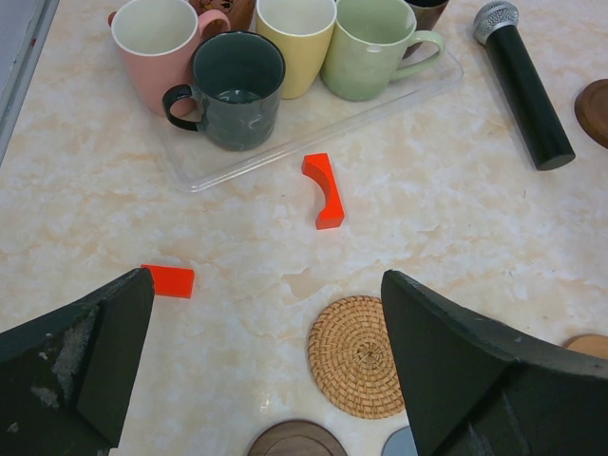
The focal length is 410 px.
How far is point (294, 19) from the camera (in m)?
0.430
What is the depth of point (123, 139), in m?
0.455
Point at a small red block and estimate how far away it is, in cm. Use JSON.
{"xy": [172, 277], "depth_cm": 38.1}
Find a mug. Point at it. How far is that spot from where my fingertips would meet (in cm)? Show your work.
Where the fingertips would meet: pixel (264, 281), depth ≈ 14.9 cm
Mug: pixel (236, 64), depth ≈ 43.1 cm
Ahead = object depth - fingertip depth = 43.1 - 14.9 = 28.2 cm
Right of the fingertips ≈ -3.0 cm
Down from the fingertips ≈ -19.2 cm
Total distance = sqrt(ahead^2 + right^2 + down^2) = sqrt(28.2^2 + (-3.0)^2 + (-19.2)^2) = 34.2 cm
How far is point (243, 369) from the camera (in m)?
0.364
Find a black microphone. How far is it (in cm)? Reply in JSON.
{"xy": [496, 33], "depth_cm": 50.6}
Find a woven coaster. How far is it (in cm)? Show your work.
Location: (351, 360)
Edges: (338, 301), (364, 418)
Span in the image = sqrt((364 - 338)^2 + (418 - 301)^2) = 120 px
Real span ≈ 10.2 cm
Distance from the camera = focal length * real span / span in the image = 410 * 10.2 / 120 = 34.9 cm
